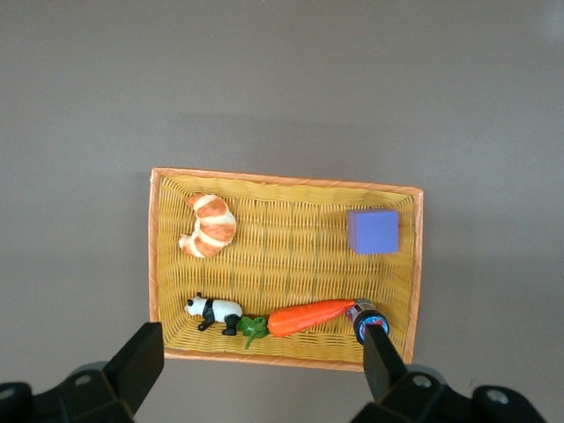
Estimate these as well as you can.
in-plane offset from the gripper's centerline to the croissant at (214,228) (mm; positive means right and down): [-93, -13]
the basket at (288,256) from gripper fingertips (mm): 393
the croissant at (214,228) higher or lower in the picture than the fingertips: higher
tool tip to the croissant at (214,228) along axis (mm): 340
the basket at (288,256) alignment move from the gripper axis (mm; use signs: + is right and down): [16, 38]
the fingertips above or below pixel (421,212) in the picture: below
